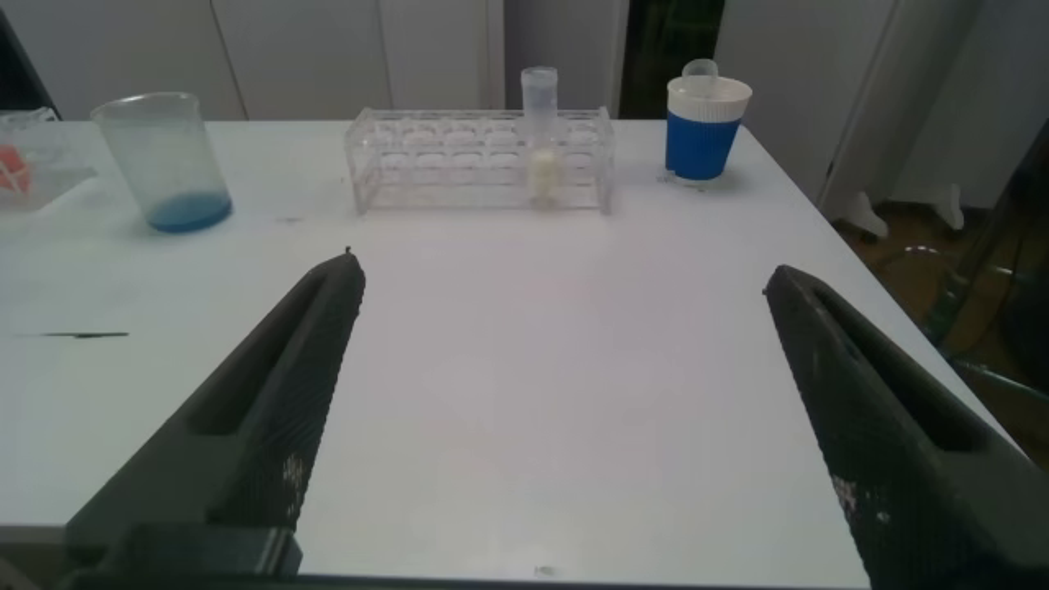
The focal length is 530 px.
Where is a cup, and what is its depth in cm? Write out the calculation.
Pixel: (708, 99)
Edge pixels: (678, 175), (716, 71)
Size in pixels = sqrt((716 - 678)**2 + (175 - 71)**2) = 111 px
Real size ~ 10.1 cm
Distance = focal length * real size / size in pixels = 530 * 10.1 / 111 = 48.2 cm
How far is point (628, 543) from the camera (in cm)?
25.6
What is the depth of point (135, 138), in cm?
42.1
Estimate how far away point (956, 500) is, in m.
0.065
